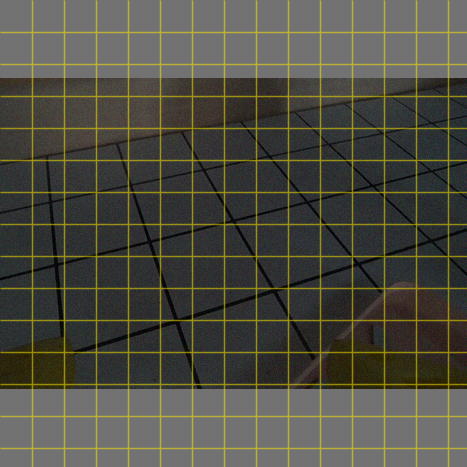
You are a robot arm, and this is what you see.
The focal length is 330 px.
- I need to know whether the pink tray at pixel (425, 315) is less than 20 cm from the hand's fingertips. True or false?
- False.
